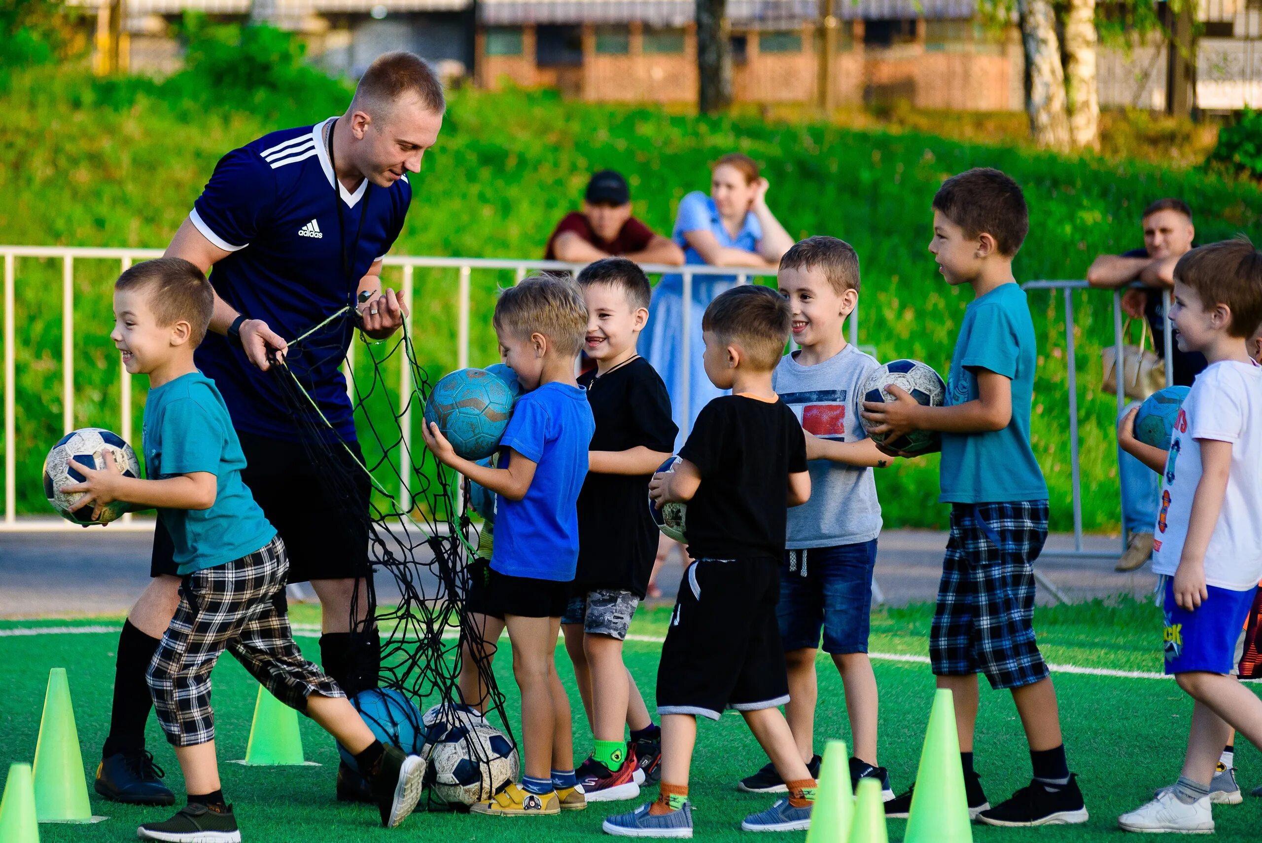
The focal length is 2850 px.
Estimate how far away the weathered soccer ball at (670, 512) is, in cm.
908.6
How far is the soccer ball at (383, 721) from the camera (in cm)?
932.8
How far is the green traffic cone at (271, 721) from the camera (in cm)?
1018.0
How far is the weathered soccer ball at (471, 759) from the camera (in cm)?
904.7
